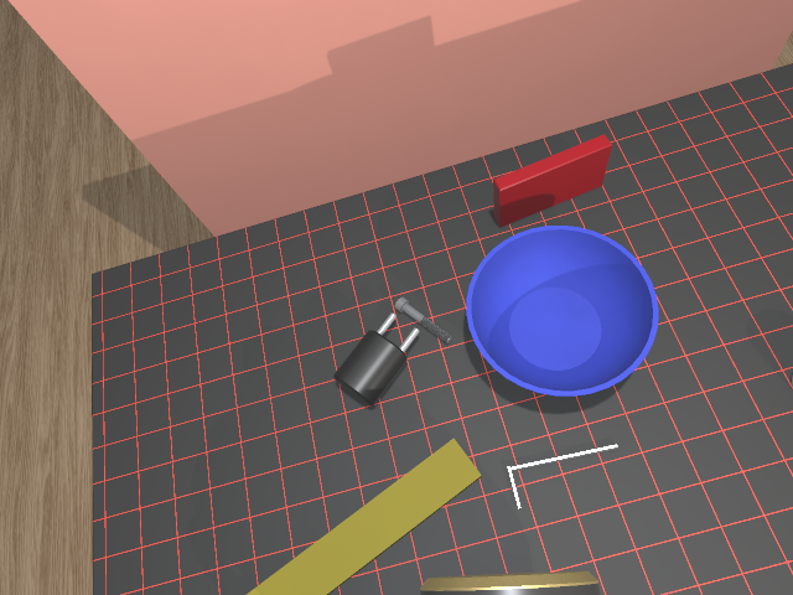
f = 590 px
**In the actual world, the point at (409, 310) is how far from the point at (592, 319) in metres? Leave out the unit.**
0.118

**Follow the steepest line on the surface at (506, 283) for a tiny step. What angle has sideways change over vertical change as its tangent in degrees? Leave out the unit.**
38

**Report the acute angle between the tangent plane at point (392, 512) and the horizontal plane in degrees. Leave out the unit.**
0

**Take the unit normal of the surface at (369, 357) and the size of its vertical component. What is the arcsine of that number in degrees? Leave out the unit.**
90

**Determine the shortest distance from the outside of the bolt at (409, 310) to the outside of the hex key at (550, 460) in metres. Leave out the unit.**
0.085

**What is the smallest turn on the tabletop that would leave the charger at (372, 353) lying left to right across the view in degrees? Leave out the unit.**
53

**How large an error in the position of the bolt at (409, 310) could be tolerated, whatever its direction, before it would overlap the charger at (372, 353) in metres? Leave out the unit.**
0.007

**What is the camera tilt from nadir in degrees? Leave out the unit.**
26

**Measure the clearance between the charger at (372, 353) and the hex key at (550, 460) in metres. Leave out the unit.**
0.086

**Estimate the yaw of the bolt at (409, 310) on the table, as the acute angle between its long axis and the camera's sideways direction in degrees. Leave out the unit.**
41

